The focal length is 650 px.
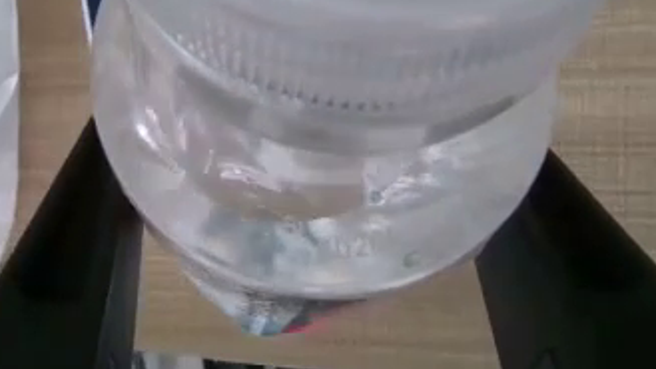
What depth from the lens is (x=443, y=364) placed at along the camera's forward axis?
292 mm

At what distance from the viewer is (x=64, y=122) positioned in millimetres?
308

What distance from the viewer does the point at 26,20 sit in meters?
0.30

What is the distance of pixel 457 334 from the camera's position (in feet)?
0.95

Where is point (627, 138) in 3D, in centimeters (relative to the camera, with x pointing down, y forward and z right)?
(-1.8, 26.0, 11.0)

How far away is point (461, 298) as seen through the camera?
285 millimetres

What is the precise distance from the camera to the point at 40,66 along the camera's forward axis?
30.6 cm

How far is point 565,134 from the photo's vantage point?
263mm

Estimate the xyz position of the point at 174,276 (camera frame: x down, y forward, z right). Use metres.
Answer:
(0.044, 0.312, -0.074)

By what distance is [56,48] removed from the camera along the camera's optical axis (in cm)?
30.1

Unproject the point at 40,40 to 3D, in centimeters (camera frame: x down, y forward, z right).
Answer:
(-7.1, 30.3, -14.1)

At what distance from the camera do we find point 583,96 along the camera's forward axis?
0.26 m

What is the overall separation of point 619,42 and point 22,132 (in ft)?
0.88
